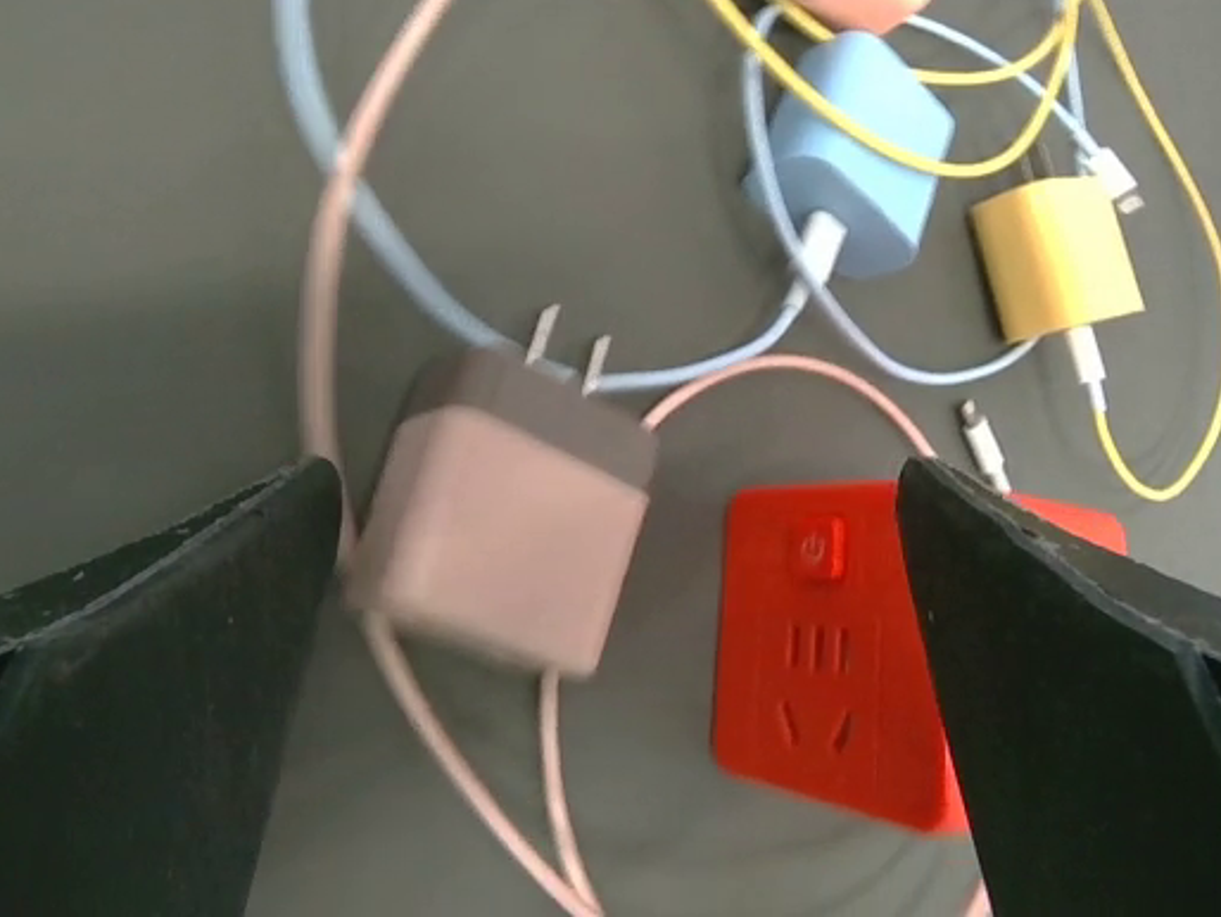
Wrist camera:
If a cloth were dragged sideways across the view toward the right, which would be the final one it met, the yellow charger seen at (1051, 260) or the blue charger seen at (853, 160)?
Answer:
The yellow charger.
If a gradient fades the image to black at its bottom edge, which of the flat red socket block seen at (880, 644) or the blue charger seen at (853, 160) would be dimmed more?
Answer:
The flat red socket block.
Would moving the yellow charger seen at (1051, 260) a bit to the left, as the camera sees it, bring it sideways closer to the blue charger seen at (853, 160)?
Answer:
Yes.
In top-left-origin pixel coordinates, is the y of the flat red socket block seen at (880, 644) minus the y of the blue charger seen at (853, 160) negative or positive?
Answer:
Positive.
